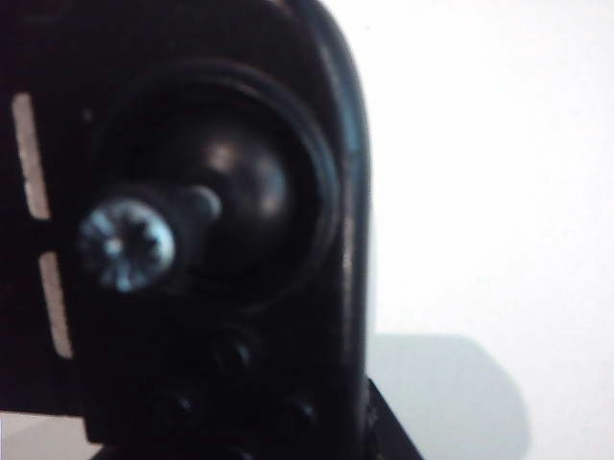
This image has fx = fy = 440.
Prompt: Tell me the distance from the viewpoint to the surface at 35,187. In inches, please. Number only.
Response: 2.7

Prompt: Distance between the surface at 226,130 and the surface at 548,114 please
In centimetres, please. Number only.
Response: 6.6

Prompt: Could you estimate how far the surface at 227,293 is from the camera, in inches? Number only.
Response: 2.4

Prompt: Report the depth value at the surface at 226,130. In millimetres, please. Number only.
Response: 57

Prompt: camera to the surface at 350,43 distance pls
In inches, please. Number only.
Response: 3.4

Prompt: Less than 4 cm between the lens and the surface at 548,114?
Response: No.

